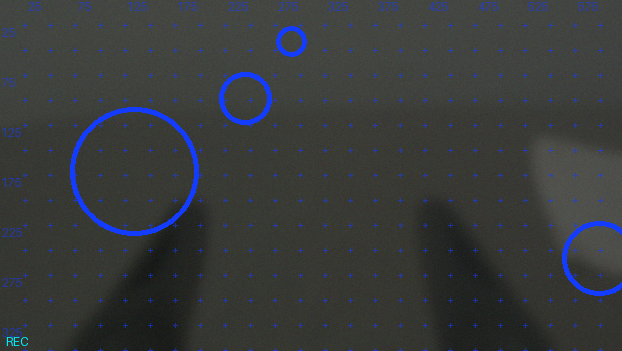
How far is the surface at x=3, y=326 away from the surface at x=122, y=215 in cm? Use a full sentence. Measured point to point, the surface at x=3, y=326 and the surface at x=122, y=215 are 9.6cm apart.
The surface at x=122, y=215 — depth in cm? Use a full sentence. The surface at x=122, y=215 sits 34.3cm from the camera.
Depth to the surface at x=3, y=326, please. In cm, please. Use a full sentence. From the lens, the surface at x=3, y=326 is about 26.8cm away.
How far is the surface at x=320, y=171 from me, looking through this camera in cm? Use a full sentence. The z-distance from the camera to the surface at x=320, y=171 is 37.4cm.
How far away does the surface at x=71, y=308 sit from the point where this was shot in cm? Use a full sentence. The estimated depth of the surface at x=71, y=308 from the camera is 27.5cm.
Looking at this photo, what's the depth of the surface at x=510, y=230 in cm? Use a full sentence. The camera is separated from the surface at x=510, y=230 by 30.3cm.
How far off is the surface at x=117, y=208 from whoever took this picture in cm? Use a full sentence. The surface at x=117, y=208 appears at a camera distance of 35.1cm.
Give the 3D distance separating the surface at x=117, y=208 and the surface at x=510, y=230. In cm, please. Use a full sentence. The estimated distance from the surface at x=510, y=230 to the surface at x=117, y=208 is 24.6cm.
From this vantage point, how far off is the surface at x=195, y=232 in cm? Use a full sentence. The estimated depth of the surface at x=195, y=232 from the camera is 9.9cm.
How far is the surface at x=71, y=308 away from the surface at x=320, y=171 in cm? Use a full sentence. The estimated distance from the surface at x=320, y=171 to the surface at x=71, y=308 is 17.8cm.
